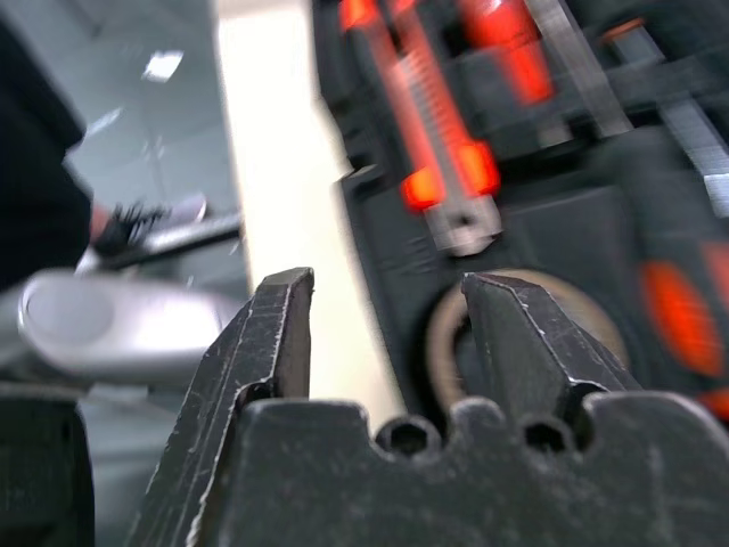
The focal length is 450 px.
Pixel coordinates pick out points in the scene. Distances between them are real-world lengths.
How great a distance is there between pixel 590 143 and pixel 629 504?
0.447ft

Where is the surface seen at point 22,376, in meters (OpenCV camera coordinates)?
(-0.237, 0.076, 0.316)

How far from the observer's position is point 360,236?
0.472 feet

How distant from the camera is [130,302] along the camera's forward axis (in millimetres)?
368

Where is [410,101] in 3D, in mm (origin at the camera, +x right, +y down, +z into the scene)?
(19, -60, 164)

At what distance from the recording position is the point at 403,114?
16.3 centimetres

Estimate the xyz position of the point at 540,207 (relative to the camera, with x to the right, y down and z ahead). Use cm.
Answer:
(5.7, -1.9, 14.3)

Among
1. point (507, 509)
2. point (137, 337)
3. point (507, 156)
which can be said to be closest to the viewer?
point (507, 509)

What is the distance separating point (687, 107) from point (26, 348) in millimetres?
393

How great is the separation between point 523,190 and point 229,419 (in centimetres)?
13.1

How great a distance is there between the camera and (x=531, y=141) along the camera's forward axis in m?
0.15

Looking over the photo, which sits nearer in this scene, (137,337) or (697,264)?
(697,264)

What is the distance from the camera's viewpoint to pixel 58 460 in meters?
0.28

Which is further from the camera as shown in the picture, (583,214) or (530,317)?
(583,214)

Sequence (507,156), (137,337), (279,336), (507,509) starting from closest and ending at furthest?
(507,509) < (279,336) < (507,156) < (137,337)

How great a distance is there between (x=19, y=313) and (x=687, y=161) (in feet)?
1.28

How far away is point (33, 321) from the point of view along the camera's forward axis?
1.045 feet

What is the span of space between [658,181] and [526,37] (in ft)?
0.25

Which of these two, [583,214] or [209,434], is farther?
[583,214]

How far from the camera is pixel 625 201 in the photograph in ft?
0.46

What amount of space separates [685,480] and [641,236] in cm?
10.2

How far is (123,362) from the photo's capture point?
1.129 feet

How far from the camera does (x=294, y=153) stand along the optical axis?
0.19 metres
